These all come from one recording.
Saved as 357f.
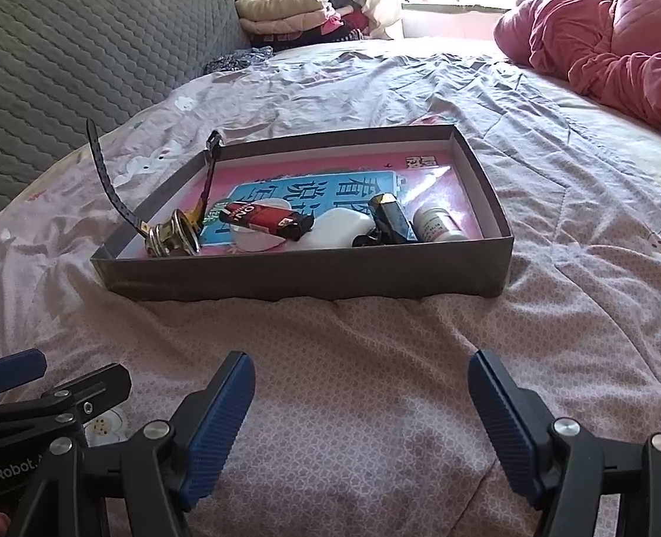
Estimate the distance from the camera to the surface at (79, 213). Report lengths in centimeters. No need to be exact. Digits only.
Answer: 40
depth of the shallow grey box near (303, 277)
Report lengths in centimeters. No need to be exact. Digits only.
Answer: 21
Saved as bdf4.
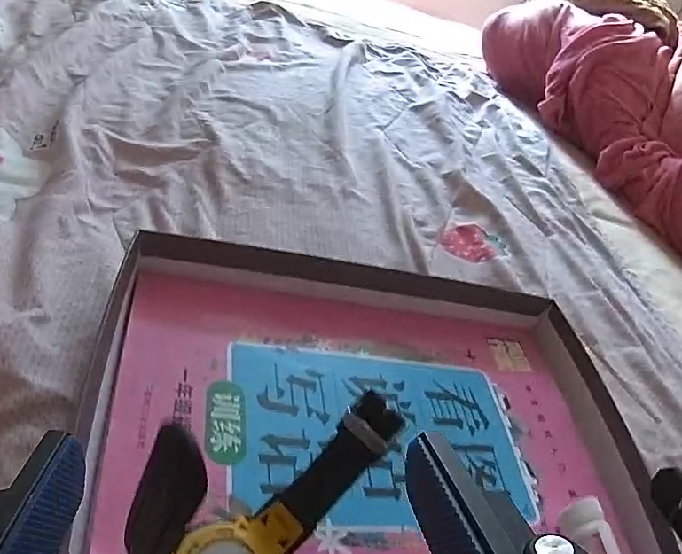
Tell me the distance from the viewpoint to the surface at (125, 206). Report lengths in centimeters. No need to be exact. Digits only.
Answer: 38
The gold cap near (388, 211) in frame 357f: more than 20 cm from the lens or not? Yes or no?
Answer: yes
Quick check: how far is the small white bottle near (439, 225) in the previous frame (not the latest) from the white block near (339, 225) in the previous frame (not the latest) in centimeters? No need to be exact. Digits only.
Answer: 7
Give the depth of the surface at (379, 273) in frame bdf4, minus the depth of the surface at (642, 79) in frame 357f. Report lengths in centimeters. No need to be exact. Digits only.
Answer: -6
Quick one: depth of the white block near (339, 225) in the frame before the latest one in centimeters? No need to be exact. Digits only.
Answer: 24
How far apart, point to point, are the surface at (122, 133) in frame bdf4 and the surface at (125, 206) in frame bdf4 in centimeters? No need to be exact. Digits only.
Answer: 11
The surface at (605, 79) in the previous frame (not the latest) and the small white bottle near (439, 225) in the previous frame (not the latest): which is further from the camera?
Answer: surface at (605, 79) in the previous frame (not the latest)
